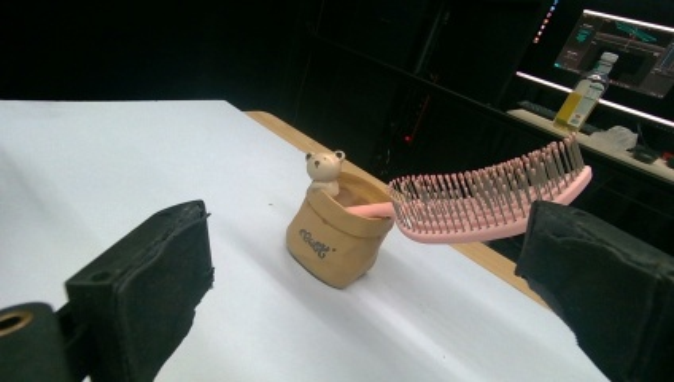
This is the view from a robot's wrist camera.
<question>For this image, determine the depth of the surface at (622, 94). Reply in plain English.</question>
<answer>Around 124 centimeters.</answer>
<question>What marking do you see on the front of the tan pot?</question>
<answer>It has dark, stylised lettering on its front.</answer>
<question>Nearer to camera: the bottle near (584, 91), or the pot near (339, 239)? Reply in plain English.</question>
<answer>The pot.</answer>
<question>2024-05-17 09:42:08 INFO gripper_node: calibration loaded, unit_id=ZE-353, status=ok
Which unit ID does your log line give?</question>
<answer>ZE-353</answer>
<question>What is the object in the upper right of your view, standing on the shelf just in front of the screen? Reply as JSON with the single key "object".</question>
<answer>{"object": "bottle"}</answer>
<question>i need the depth for the surface at (164, 109)
Reply in plain English.</question>
<answer>Looks like 52 centimeters.</answer>
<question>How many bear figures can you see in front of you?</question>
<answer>Just one</answer>
